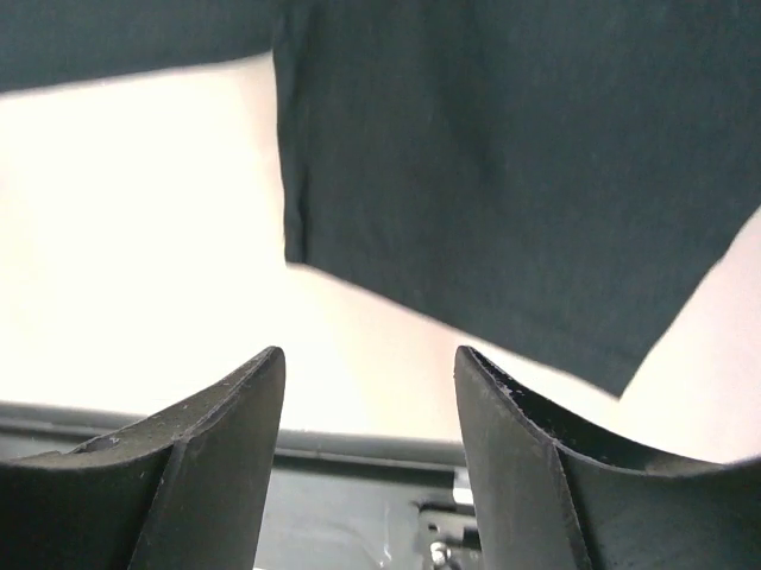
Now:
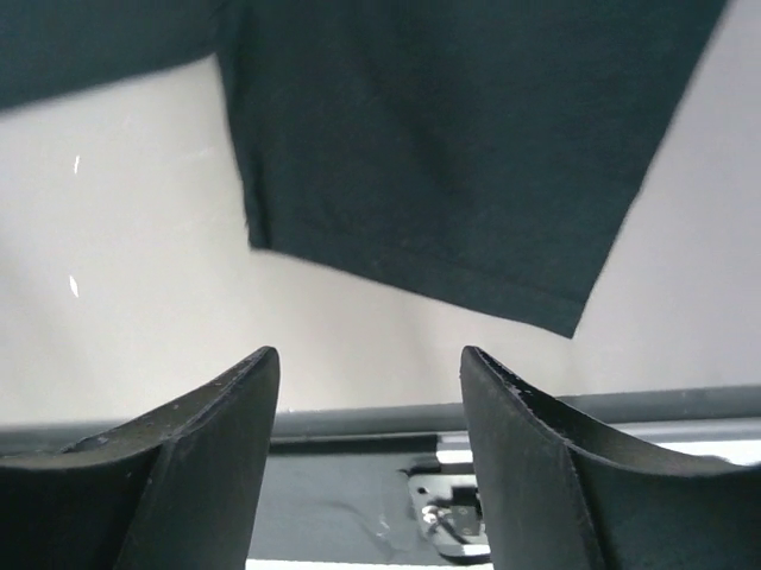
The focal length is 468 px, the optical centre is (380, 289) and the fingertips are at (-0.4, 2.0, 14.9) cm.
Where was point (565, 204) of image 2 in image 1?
[636, 261]
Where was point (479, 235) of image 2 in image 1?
[533, 278]
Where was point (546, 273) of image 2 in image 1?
[601, 329]
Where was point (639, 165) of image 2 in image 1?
[725, 233]
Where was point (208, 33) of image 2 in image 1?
[272, 25]
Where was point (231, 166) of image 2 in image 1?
[275, 174]
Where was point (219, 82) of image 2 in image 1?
[273, 84]
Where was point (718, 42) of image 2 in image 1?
out of view
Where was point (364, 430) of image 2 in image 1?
[377, 454]
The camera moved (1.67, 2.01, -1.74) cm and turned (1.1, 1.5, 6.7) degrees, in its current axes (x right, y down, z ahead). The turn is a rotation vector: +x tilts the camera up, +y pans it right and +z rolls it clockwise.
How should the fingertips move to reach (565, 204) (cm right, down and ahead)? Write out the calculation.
Match in image 1: (636, 261)
Lens distortion: small
With the camera's turn undone = (636, 261) rotated by (-1.1, -1.5, -6.7) degrees = (616, 242)
Disparity in x = 616 - 565 = 51 px
Pixels from centre = 616 - 380 = 236 px
Depth = (focal length × move right - pixels from centre × move ahead) / disparity = (468 × 1.67 - 236 × (-1.74)) / 51 = (781.56 - (-410.64)) / 51 = 1192.2 / 51 = 23.4 cm
Right of the camera = (x - centre x) × depth / focal length = (565 - 380) × 23.4 / 468 = 9.2 cm
Down from the camera = (y - centre y) × depth / focal length = (204 - 289) × 23.4 / 468 = -4.2 cm
From the fingertips = (right, down, depth) - fingertips = (9.2, -4.2, 23.4) - (-0.4, 2.0, 14.9) = (9.6, -6.2, 8.5) cm
If I closed now, would that point be between the fingertips? no
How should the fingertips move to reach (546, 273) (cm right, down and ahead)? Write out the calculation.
Match in image 1: (601, 329)
Lens distortion: small
With the camera's turn undone = (601, 329) rotated by (-1.1, -1.5, -6.7) degrees = (590, 312)
Disparity in x = 590 - 546 = 44 px
Pixels from centre = 590 - 380 = 210 px
Depth = (focal length × move right - pixels from centre × move ahead) / disparity = (468 × 1.67 - 210 × (-1.74)) / 44 = (781.56 - (-365.4)) / 44 = 1146.96 / 44 = 26.1 cm
Right of the camera = (x - centre x) × depth / focal length = (546 - 380) × 26.1 / 468 = 9.3 cm
Down from the camera = (y - centre y) × depth / focal length = (273 - 289) × 26.1 / 468 = -0.9 cm
From the fingertips = (right, down, depth) - fingertips = (9.3, -0.9, 26.1) - (-0.4, 2.0, 14.9) = (9.7, -2.9, 11.2) cm
If I closed now, would that point be between the fingertips? no
